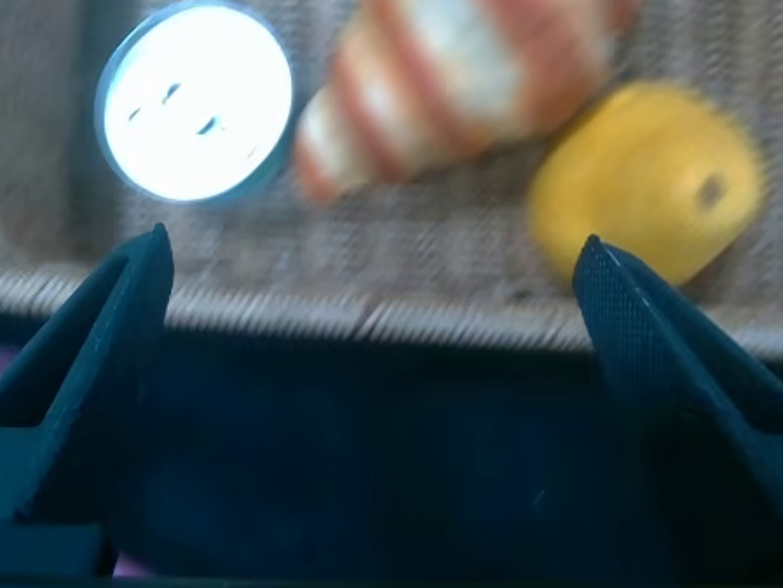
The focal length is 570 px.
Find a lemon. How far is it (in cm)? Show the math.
Location: (651, 178)
Opposite edges: (577, 127), (710, 260)
Size in pixels = sqrt((710 - 577)^2 + (260 - 127)^2) = 188 px
Real size ≈ 5.7 cm
Distance = focal length * real size / size in pixels = 570 * 5.7 / 188 = 17.3 cm
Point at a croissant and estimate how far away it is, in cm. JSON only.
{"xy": [471, 56], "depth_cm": 16.3}
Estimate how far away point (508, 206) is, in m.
0.230
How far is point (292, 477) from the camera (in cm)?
23.7
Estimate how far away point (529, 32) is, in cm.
15.5
